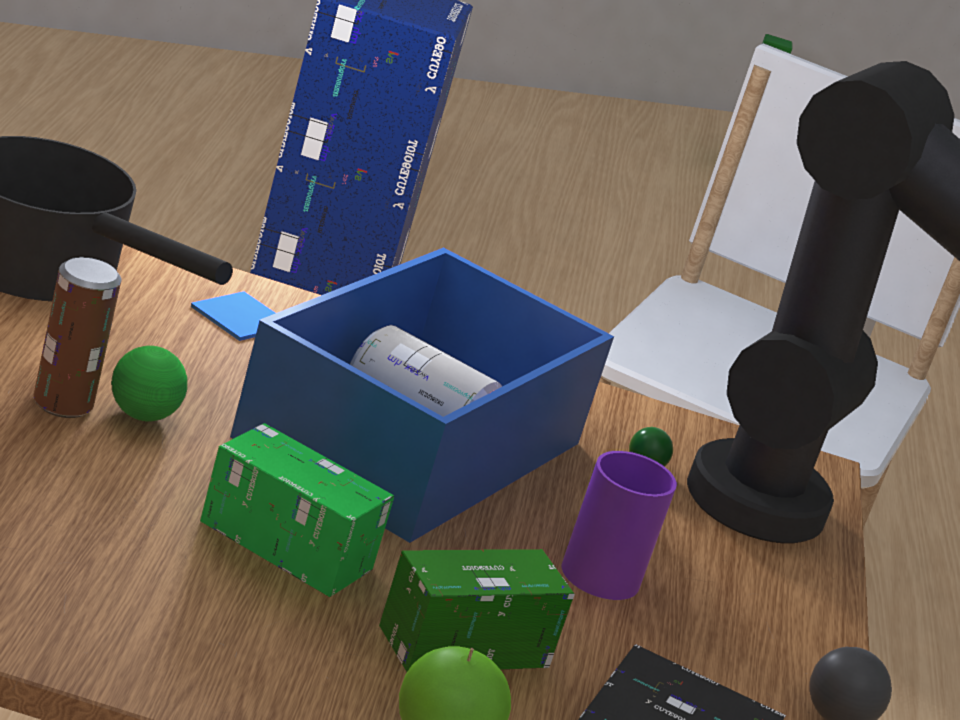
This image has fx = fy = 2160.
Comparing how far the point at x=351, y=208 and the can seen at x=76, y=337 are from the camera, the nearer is the can seen at x=76, y=337.
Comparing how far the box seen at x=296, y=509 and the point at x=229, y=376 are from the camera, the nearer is the box seen at x=296, y=509.
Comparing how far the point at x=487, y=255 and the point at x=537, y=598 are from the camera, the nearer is the point at x=537, y=598.
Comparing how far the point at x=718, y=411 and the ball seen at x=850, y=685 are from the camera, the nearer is the ball seen at x=850, y=685.
